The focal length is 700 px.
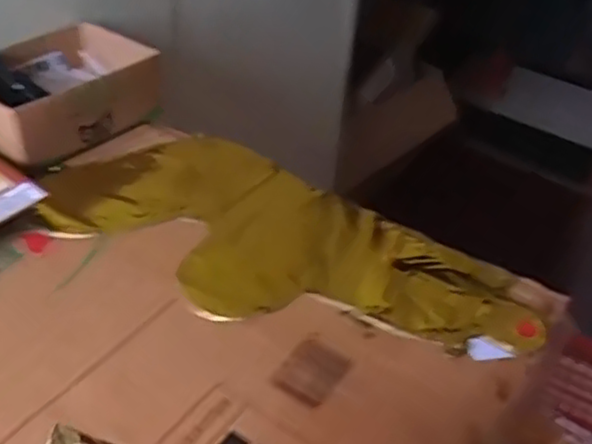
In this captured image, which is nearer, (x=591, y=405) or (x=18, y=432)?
(x=18, y=432)

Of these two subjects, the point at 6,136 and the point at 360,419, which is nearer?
the point at 360,419

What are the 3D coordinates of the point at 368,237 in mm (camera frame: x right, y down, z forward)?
(65, 14, 629)

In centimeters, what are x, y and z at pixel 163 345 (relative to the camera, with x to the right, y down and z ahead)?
(-9.6, 8.9, 50.4)

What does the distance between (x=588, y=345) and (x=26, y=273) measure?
0.720 metres

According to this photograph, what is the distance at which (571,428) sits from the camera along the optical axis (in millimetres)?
955

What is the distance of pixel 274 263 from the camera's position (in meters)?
0.598

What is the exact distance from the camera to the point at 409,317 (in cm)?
55.0

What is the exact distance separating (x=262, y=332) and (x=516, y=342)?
19.3 centimetres

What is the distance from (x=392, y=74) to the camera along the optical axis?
6.637ft

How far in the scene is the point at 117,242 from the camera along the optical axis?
0.592 metres

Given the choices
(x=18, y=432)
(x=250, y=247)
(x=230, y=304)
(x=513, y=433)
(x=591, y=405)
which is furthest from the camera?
(x=591, y=405)

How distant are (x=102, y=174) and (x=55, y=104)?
8.0 centimetres

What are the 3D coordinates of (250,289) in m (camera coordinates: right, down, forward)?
(-0.037, 0.054, 0.565)

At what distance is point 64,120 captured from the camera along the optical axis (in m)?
0.678

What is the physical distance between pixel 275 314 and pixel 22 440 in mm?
198

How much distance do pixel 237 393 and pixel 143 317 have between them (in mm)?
98

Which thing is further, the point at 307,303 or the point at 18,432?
the point at 307,303

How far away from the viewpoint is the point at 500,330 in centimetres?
54.9

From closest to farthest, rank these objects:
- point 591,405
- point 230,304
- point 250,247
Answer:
point 230,304 < point 250,247 < point 591,405

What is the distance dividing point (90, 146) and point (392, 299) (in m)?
0.357

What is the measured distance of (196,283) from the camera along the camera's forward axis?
1.831 feet

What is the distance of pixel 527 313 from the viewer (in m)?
0.567
